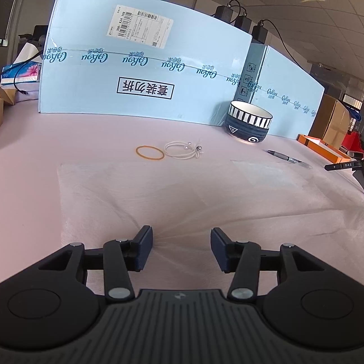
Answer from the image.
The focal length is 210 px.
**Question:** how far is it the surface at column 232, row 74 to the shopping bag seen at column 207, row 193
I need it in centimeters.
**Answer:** Approx. 39.6 cm.

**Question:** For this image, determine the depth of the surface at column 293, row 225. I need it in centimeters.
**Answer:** Approx. 23.4 cm.

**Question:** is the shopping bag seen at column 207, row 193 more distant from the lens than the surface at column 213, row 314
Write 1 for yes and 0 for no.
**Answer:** 1

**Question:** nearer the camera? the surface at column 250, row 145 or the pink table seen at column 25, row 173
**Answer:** The pink table seen at column 25, row 173.

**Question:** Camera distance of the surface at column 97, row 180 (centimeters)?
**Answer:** Approx. 21.7 cm.

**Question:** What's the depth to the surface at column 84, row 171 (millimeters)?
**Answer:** Approx. 225 mm.

